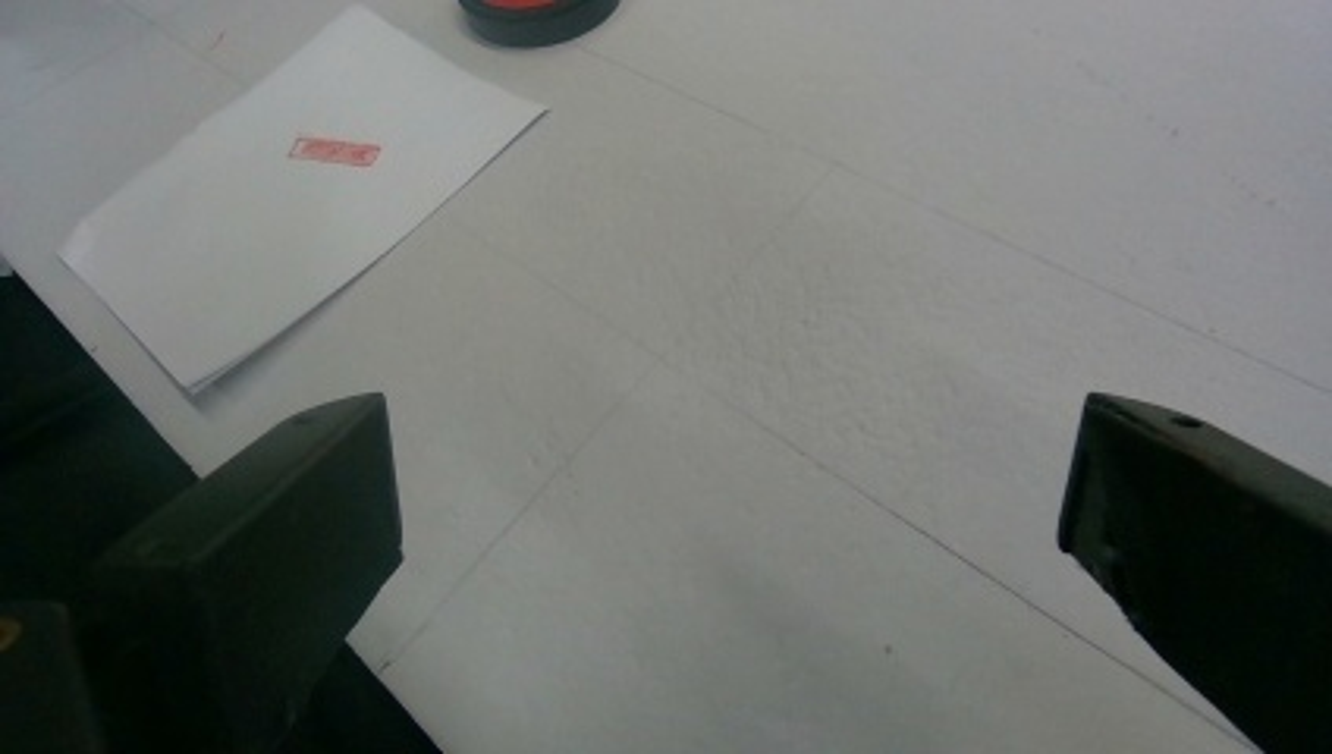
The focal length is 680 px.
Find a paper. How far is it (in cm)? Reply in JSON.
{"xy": [300, 202], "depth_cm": 24.1}
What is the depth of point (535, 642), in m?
0.165
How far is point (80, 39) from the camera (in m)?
0.306
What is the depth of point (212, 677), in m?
0.059
